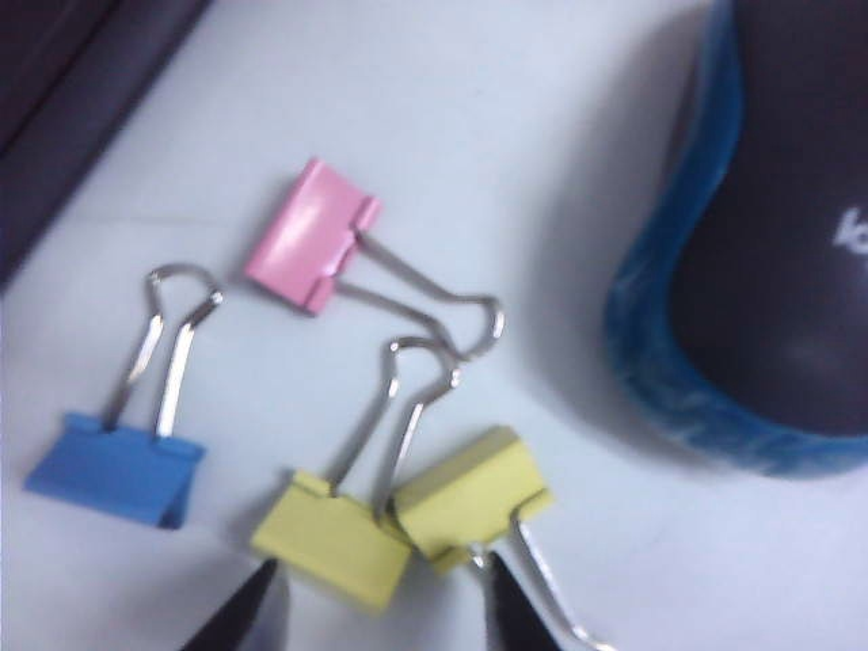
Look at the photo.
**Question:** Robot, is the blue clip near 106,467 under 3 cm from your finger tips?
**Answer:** No

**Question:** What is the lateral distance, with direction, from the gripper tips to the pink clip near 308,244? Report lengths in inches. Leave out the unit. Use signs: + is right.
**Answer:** -0.7

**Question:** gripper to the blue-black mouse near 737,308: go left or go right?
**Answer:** right

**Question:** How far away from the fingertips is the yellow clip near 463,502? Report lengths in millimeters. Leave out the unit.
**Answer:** 20

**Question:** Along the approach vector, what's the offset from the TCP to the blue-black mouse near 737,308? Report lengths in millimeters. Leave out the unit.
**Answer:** 17

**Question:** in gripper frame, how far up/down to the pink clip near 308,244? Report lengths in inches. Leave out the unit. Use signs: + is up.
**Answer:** 1.4

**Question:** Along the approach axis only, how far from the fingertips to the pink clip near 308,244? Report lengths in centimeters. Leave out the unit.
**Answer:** 4.4

